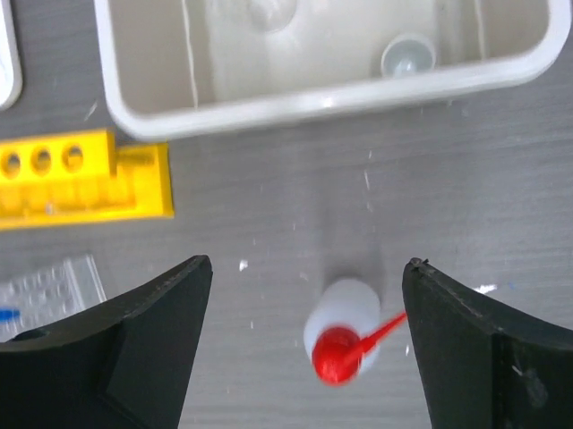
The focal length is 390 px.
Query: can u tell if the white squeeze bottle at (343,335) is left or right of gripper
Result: I'm going with right.
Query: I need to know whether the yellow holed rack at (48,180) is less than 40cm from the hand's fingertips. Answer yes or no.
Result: yes
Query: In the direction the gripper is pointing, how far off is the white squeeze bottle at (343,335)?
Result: It's 0.023m.
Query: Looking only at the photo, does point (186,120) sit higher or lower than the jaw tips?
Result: In the photo, point (186,120) appears higher than the jaw tips.
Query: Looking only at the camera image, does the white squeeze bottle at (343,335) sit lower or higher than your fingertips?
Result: In the camera image, the white squeeze bottle at (343,335) appears lower than the fingertips.
